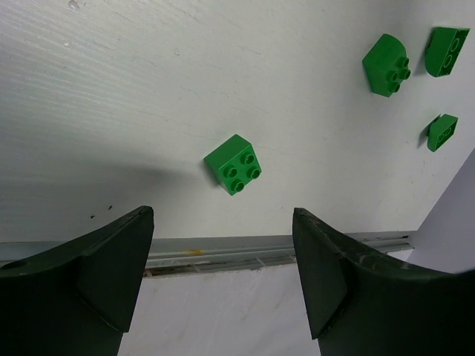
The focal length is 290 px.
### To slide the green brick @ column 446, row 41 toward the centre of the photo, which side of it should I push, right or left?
Right.

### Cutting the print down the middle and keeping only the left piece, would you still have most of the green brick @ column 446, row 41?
No.

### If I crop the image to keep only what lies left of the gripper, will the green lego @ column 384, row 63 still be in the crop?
No.

